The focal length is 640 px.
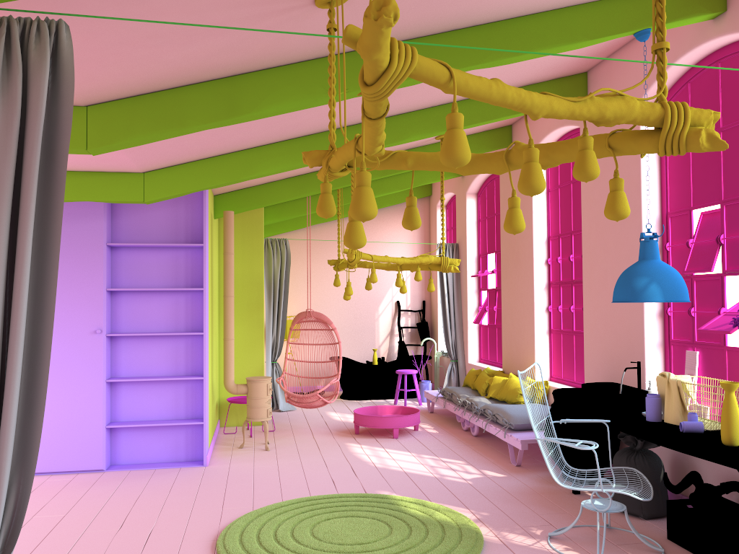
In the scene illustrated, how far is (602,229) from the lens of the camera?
6.45 m

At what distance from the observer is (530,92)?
2.27 m

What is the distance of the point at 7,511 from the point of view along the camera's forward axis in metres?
2.26

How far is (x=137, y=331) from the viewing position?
6.87m

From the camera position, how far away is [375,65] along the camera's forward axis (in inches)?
75.1

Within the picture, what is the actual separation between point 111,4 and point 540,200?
6.24 m

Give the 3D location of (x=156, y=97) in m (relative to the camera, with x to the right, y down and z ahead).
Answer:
(-1.33, -1.18, 4.01)

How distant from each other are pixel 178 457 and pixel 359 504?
258cm

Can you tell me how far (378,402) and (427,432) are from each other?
8.57ft

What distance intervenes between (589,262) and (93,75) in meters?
5.07

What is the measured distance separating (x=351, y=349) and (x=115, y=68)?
9387 mm

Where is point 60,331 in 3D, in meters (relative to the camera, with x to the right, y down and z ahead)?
(-3.13, 0.48, 6.50)

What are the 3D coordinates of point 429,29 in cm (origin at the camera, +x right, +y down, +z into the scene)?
(39, -169, 423)

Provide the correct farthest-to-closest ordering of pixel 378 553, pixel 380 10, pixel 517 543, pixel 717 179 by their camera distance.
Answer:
pixel 717 179 > pixel 517 543 > pixel 378 553 > pixel 380 10

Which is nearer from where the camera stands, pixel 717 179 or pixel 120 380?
pixel 717 179

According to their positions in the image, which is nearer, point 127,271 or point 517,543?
point 517,543

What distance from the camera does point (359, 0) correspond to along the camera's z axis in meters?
3.49

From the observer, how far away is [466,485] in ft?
19.6

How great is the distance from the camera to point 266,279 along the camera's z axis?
411 inches

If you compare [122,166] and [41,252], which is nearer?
[41,252]

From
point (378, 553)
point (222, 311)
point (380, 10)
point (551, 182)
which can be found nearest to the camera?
point (380, 10)

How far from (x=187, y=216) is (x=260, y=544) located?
382cm

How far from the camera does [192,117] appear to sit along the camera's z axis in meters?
4.05
